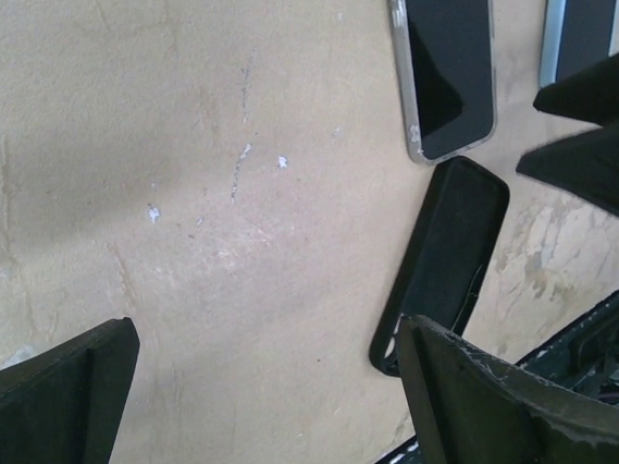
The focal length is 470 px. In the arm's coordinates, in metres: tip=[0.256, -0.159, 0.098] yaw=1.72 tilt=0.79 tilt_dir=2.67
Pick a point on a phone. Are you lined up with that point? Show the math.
Phone: at (441, 9)
Spot straight below the gripper: (179, 264)
Gap right in the image ≈ 0.152 m
Gap up in the image ≈ 0.132 m
Image right, in the arm's axes = (cos(yaw), sin(yaw)) = (cos(1.72), sin(1.72)) = (-0.149, 0.989)
Image up, in the arm's axes = (-sin(yaw), cos(yaw)) = (-0.989, -0.149)
Move = gap right × image right + gap up × image up = 0.152 × (-0.149, 0.989) + 0.132 × (-0.989, -0.149) = (-0.153, 0.131) m
New position = tip + move = (0.256, -0.159) + (-0.153, 0.131) = (0.103, -0.028) m
Distance to move = √((-0.153)² + 0.131²) = 0.201 m
Lined up (within 0.02 m)? 0.201 ≥ 0.02, so no
